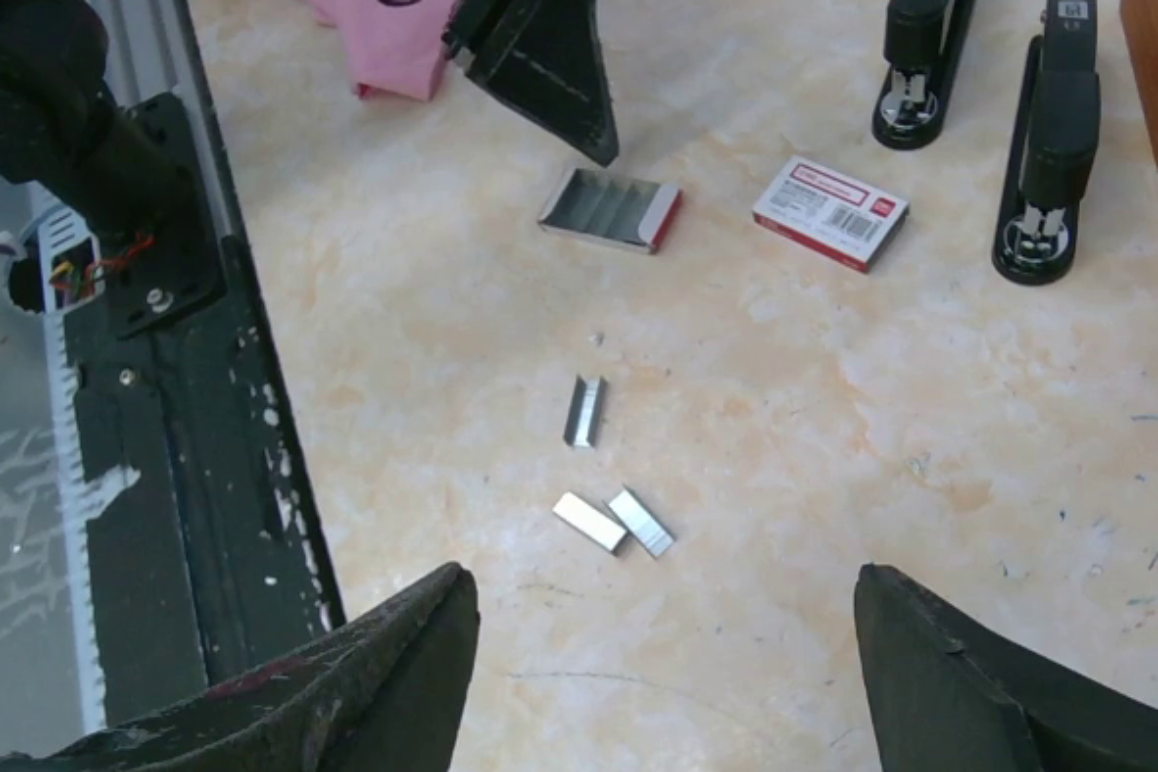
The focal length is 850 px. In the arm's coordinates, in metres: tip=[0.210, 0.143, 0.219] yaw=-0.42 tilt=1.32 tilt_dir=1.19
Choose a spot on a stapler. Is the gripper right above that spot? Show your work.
Stapler: at (1057, 116)
Going straight down, the gripper lands at: (774, 743)
Offset right in the picture ≈ 0.134 m
Offset up in the picture ≈ 0.234 m
Picture right, in the arm's axes = (cos(yaw), sin(yaw)) = (cos(-0.42), sin(-0.42)) = (0.913, -0.408)
Picture up, in the arm's axes = (-sin(yaw), cos(yaw)) = (0.408, 0.913)
Move = offset right × picture right + offset up × picture up = 0.134 × (0.913, -0.408) + 0.234 × (0.408, 0.913) = (0.218, 0.159) m
New position = tip + move = (0.210, 0.143) + (0.218, 0.159) = (0.428, 0.302) m
Length of the move = √(0.218² + 0.159²) = 0.270 m
Lined up (within 0.02 m)? 0.270 ≥ 0.02, so no
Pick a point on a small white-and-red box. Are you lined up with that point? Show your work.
Small white-and-red box: at (827, 210)
Going straight down, the gripper lands at: (774, 743)
Offset right in the picture ≈ 0.040 m
Offset up in the picture ≈ 0.249 m
Picture right, in the arm's axes = (cos(yaw), sin(yaw)) = (cos(-0.42), sin(-0.42)) = (0.913, -0.408)
Picture up, in the arm's axes = (-sin(yaw), cos(yaw)) = (0.408, 0.913)
Move = offset right × picture right + offset up × picture up = 0.040 × (0.913, -0.408) + 0.249 × (0.408, 0.913) = (0.138, 0.211) m
New position = tip + move = (0.210, 0.143) + (0.138, 0.211) = (0.348, 0.354) m
Length of the move = √(0.138² + 0.211²) = 0.252 m
Lined up (within 0.02 m)? 0.252 ≥ 0.02, so no
